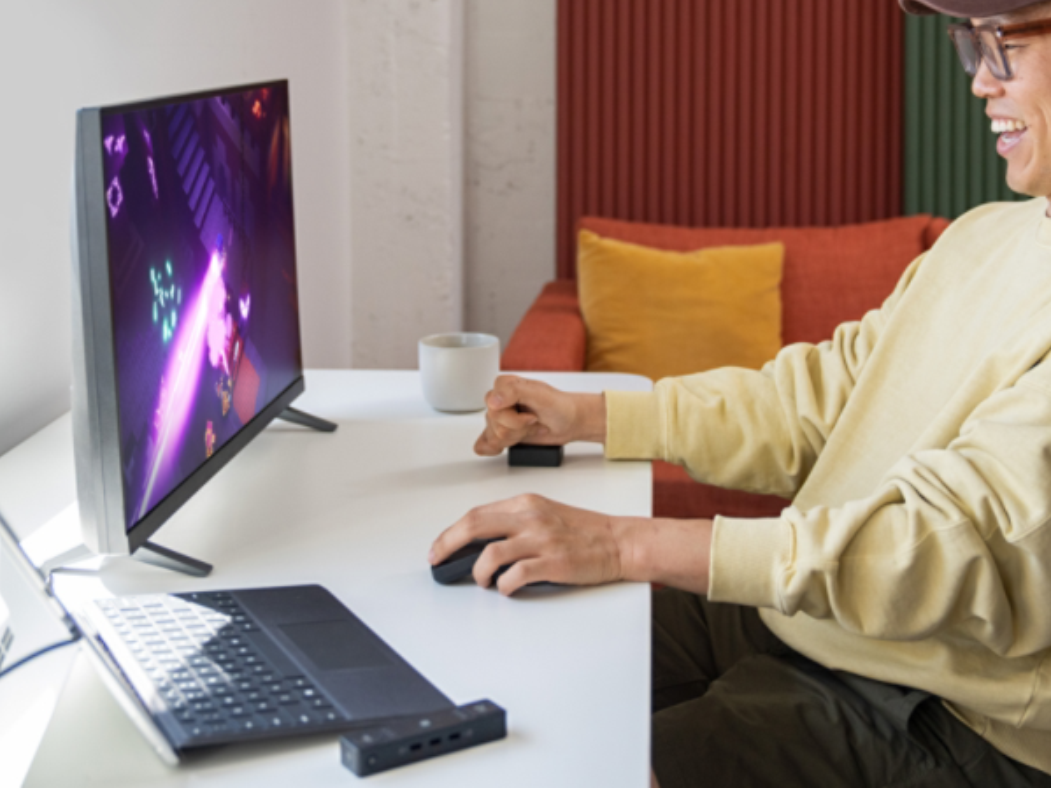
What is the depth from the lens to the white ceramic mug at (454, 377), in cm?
168.4
